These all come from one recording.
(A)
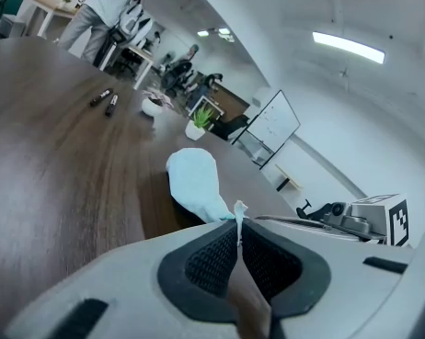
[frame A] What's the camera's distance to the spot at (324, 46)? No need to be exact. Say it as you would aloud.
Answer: One hundred fifty-six centimetres.
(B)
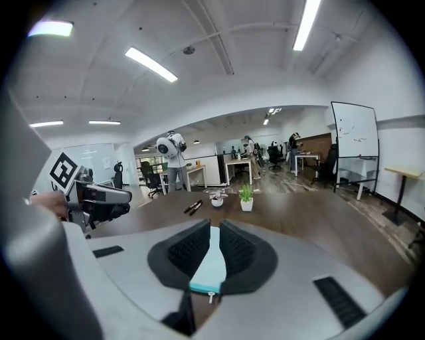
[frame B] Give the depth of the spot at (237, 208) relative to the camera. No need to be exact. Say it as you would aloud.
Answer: Forty-seven centimetres.
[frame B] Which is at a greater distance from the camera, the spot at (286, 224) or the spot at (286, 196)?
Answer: The spot at (286, 196).
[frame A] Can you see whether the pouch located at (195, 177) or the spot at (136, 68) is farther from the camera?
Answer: The spot at (136, 68).
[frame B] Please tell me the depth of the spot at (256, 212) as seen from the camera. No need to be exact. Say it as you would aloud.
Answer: Forty-one centimetres.
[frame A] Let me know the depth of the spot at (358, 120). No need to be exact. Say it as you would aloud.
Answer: One hundred seventy-four centimetres.
